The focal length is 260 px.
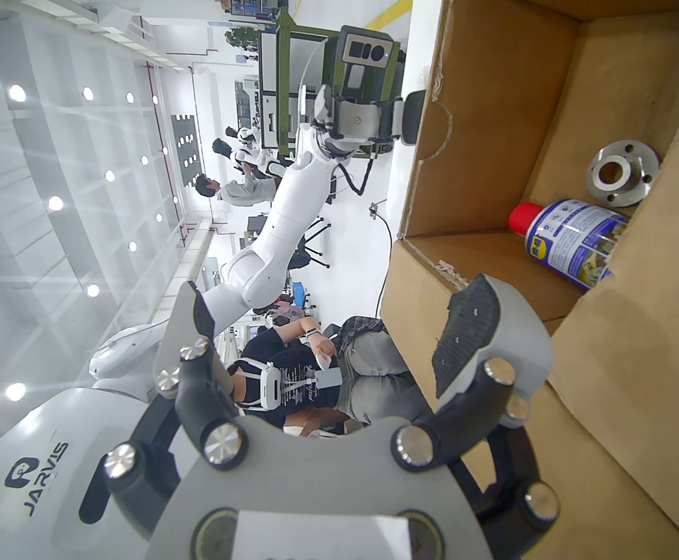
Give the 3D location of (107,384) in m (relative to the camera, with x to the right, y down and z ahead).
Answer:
(-0.358, 0.185, 0.393)

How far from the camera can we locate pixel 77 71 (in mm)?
3463

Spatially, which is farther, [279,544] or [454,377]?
[454,377]

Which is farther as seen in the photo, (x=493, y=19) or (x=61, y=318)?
(x=61, y=318)

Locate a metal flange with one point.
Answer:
(620, 173)

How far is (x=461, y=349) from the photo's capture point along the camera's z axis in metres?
0.081

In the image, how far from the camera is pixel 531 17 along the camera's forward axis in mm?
205

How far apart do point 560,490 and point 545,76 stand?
355 mm

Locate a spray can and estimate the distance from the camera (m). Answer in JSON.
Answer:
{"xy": [575, 241], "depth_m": 0.189}

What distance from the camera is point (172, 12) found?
391.8cm

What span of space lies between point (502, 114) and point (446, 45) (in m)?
0.093

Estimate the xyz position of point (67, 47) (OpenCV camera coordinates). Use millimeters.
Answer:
(-3833, -3287, 3221)

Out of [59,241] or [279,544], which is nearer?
[279,544]

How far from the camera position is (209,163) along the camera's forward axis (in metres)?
5.570

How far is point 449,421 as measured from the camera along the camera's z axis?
6.1cm

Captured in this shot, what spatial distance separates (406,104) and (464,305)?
0.989ft

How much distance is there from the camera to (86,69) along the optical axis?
11.792 feet

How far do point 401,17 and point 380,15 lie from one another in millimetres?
356

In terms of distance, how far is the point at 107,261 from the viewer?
4.221m
